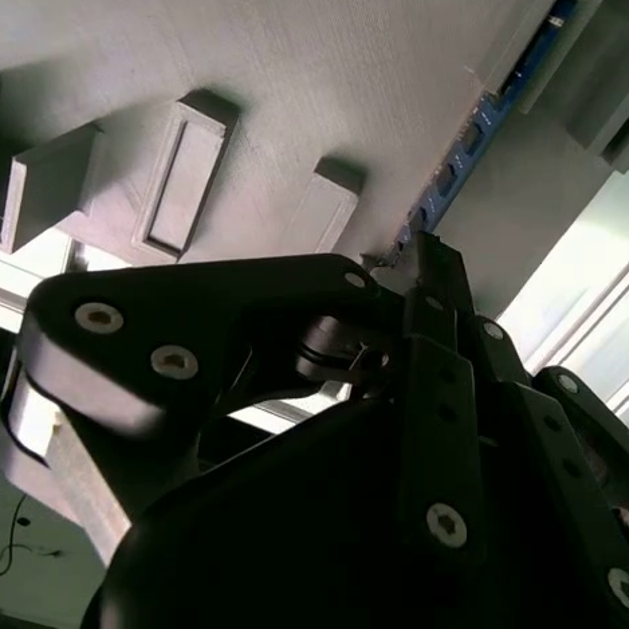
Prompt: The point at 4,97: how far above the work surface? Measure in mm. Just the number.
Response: 0

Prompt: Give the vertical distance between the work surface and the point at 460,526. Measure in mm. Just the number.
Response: 138

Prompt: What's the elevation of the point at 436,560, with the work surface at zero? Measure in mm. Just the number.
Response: 144

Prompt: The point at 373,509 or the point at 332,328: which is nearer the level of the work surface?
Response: point at 332,328

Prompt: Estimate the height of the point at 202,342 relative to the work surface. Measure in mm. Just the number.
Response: 115

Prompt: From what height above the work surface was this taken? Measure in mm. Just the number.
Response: 179

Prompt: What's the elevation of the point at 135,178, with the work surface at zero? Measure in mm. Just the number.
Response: 0

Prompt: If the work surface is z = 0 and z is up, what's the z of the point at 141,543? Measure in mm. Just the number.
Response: 147

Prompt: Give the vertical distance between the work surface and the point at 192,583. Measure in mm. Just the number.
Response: 150

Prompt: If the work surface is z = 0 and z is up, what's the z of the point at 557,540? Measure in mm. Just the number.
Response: 135

